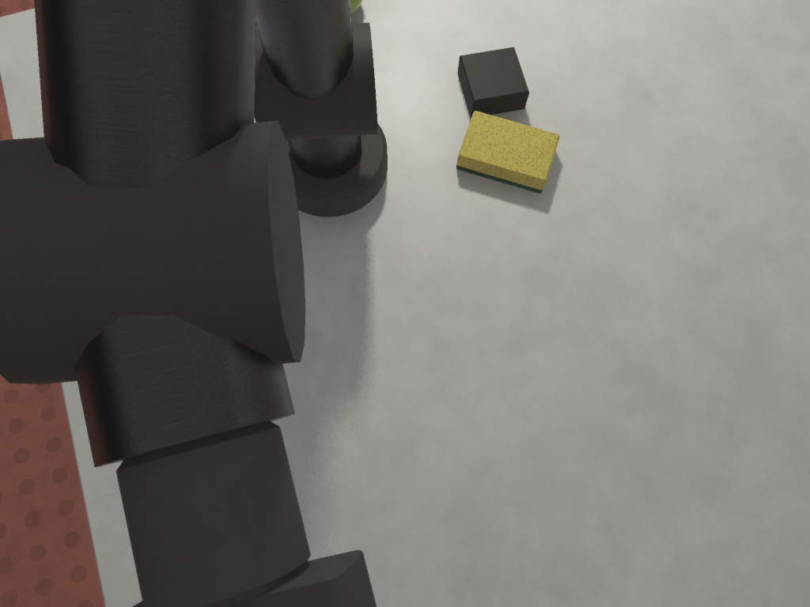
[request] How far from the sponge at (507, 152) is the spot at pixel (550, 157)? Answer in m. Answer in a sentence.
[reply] The spot at pixel (550, 157) and the sponge at (507, 152) sit about 0.042 m from each other.
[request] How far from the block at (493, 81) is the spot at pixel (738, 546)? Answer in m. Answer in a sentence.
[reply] The spot at pixel (738, 546) and the block at (493, 81) sit about 0.487 m from each other.
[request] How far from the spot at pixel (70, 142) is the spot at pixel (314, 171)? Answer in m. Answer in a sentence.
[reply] The spot at pixel (314, 171) and the spot at pixel (70, 142) sit about 0.424 m from each other.
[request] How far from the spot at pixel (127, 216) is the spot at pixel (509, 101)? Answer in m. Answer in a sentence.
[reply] The spot at pixel (509, 101) and the spot at pixel (127, 216) sit about 0.551 m from each other.
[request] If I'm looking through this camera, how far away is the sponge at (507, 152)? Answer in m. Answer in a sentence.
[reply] Looking through the camera, the sponge at (507, 152) is about 0.657 m away.
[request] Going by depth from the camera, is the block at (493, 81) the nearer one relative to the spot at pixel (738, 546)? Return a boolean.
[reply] false
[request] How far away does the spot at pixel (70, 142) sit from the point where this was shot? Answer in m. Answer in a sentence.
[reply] The scene depth at the spot at pixel (70, 142) is 0.204 m.
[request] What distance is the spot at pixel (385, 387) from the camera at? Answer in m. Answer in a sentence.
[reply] From the look of it, the spot at pixel (385, 387) is 0.598 m from the camera.
